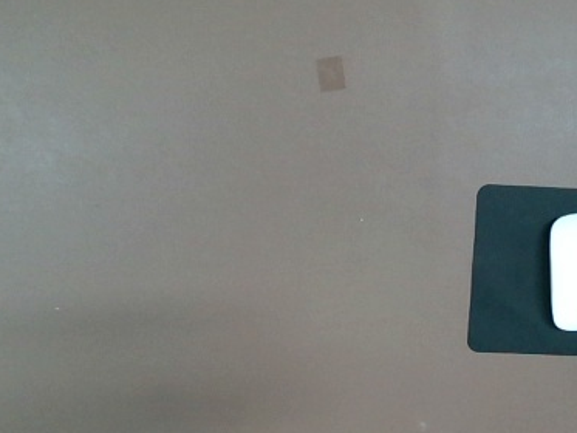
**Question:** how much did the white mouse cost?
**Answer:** i can't tell its price from the photo.

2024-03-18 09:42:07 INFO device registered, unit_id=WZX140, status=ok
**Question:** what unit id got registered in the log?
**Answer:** the unit id is WZX140.

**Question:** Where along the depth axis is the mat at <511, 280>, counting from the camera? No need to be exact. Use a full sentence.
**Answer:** Judging by eye, the mat at <511, 280> is 553 mm from the camera.

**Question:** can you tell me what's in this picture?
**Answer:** it's a mostly bare brownish surface with a small darker brown patch near the top and a white mouse on a dark pad at the right edge.

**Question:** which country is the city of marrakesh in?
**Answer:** marrakesh is in morocco.

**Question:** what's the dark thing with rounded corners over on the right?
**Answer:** it looks like a mouse pad.

